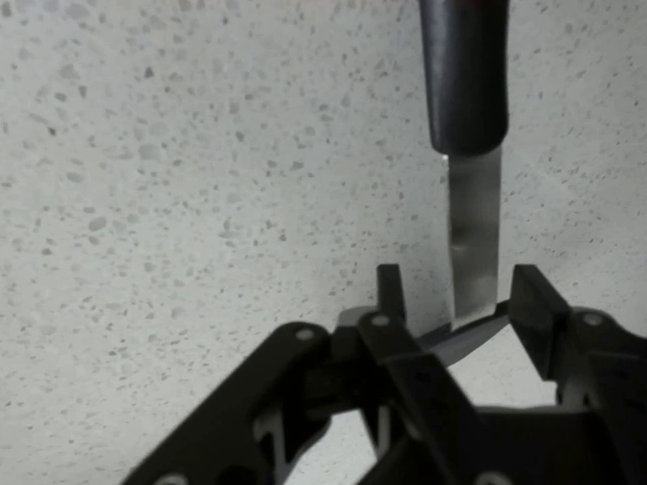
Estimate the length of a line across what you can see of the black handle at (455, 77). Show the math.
Real size ≈ 2.2 cm
Edge pixels: (426, 77), (505, 77)
Size in pixels = 505 - 426 = 79 px
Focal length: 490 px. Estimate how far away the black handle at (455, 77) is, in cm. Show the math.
Depth = focal length * real size / size in pixels = 490 * 2.2 / 79 = 13.6 cm
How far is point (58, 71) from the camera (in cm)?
12.5
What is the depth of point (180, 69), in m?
0.137
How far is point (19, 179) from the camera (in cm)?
13.5
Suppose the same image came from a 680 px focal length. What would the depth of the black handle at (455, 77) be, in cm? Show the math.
Depth = focal length * real size / size in pixels = 680 * 2.2 / 79 = 18.9 cm
